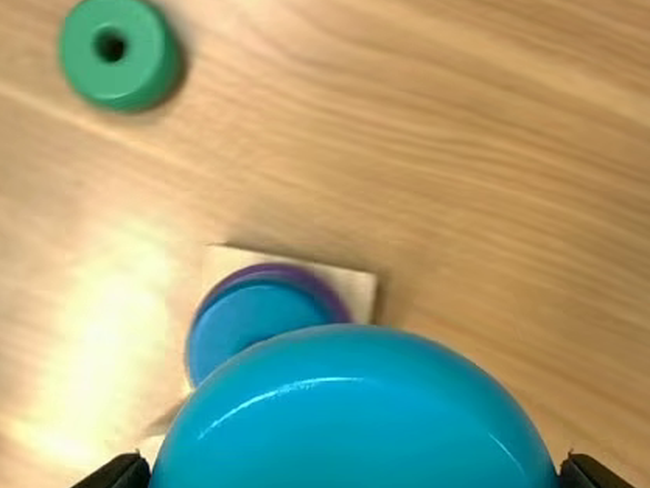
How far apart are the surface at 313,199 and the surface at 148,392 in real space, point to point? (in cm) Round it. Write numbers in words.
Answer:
thirteen centimetres
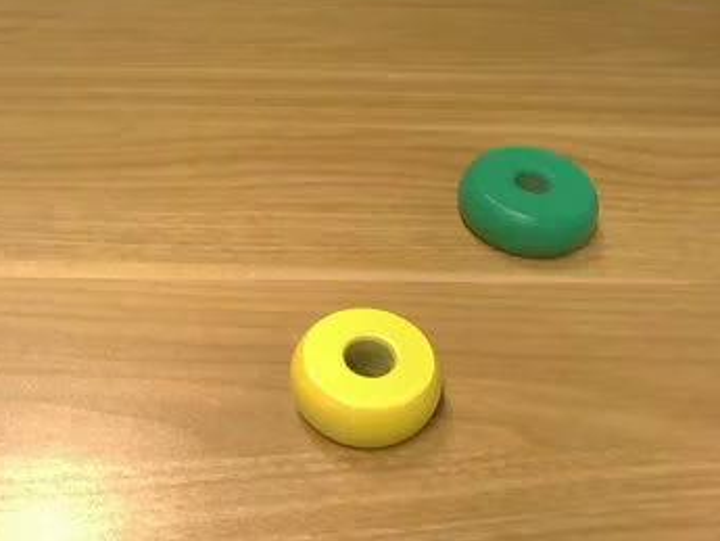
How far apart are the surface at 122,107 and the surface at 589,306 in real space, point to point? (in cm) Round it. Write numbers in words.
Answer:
twenty-three centimetres
